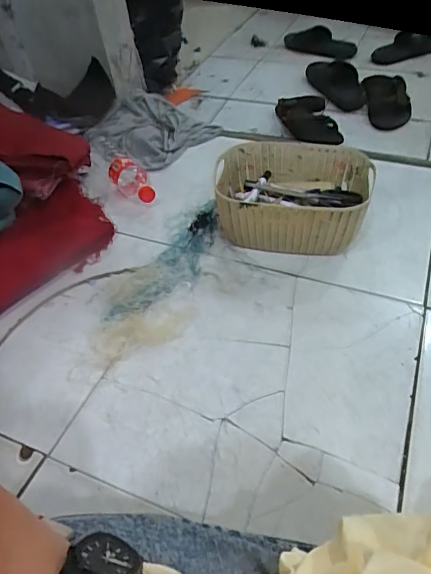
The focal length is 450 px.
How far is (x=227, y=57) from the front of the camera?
5.023 ft

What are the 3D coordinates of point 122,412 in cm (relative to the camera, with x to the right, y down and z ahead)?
(-12.2, 16.5, 58.6)

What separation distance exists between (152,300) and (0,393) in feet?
0.82

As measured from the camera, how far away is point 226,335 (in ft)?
2.15

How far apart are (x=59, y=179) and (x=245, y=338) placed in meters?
0.45

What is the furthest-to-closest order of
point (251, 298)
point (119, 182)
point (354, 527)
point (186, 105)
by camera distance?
point (186, 105)
point (119, 182)
point (251, 298)
point (354, 527)

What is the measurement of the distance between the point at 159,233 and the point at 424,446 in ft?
1.77

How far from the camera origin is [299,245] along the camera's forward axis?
0.73 m

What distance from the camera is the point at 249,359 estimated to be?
24.72 inches

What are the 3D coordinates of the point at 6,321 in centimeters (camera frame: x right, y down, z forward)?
(-33.0, 5.4, 70.5)

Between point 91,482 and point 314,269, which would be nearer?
point 91,482

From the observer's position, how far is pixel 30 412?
1.957 feet

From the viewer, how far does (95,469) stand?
0.54m

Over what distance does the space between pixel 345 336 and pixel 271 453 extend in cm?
19.6

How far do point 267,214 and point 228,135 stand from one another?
48.0cm

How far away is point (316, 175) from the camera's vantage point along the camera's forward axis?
80.6 cm

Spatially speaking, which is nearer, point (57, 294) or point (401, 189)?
point (57, 294)

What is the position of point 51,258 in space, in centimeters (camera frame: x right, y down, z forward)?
(-28.0, -4.9, 76.1)

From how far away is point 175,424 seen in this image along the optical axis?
0.57 meters

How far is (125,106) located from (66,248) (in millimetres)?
472

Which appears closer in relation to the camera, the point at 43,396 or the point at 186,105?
the point at 43,396

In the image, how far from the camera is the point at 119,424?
577mm

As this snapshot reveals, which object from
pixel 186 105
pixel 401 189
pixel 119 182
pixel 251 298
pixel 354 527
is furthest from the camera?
pixel 186 105
